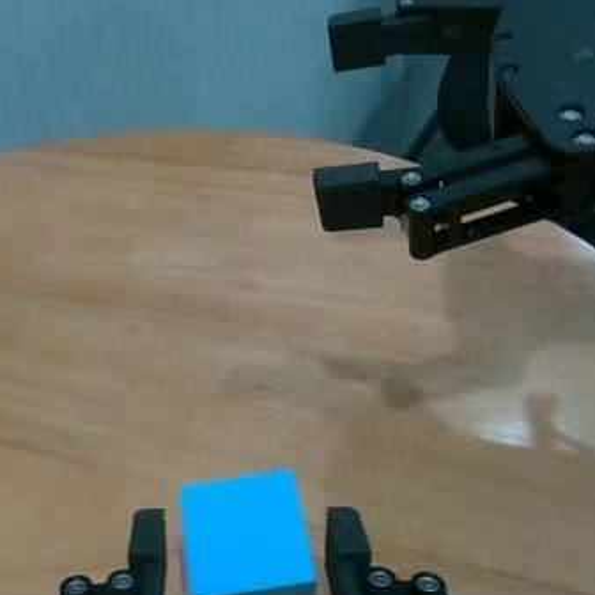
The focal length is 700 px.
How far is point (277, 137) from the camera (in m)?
0.412
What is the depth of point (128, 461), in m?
0.289
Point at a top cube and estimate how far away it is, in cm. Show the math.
Position in the image: (248, 532)
Edge pixels: (183, 559), (312, 548)
Size in pixels = √((312 − 183)² + (559 − 548)²) = 129 px
Actual size ≈ 3.1 cm
Depth = focal length × actual size ÷ size in pixels = 700 × 3.1 ÷ 129 = 16.8 cm
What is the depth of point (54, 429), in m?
0.303
